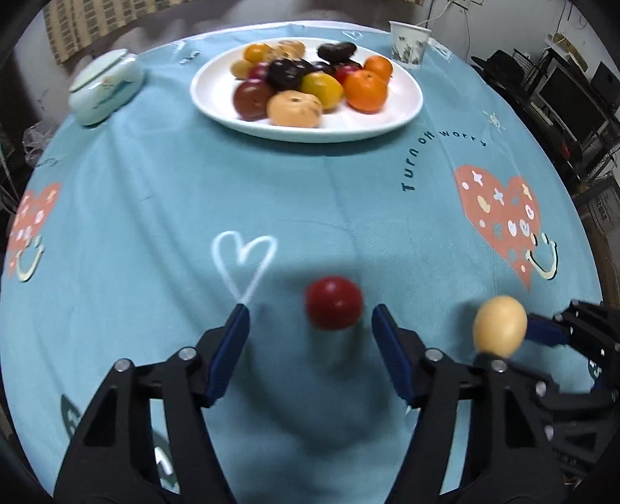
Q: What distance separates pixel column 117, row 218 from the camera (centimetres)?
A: 15.1 cm
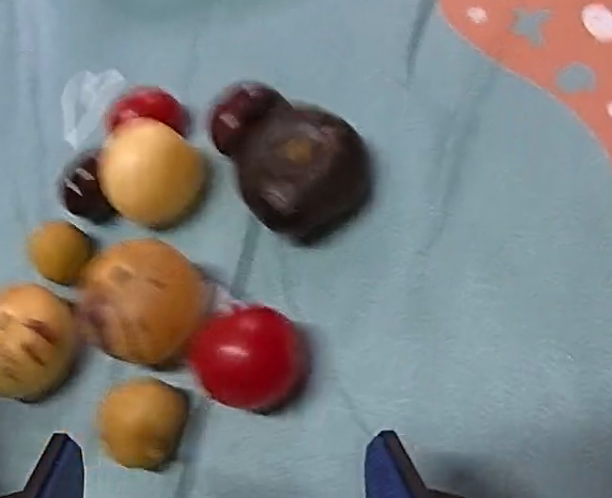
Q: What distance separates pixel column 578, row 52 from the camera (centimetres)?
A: 18.5 cm
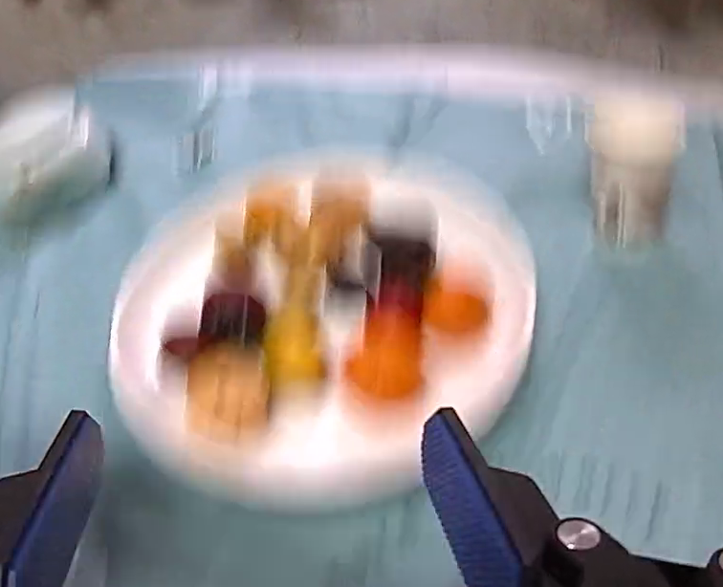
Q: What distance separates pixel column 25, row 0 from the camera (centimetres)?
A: 112.0 cm
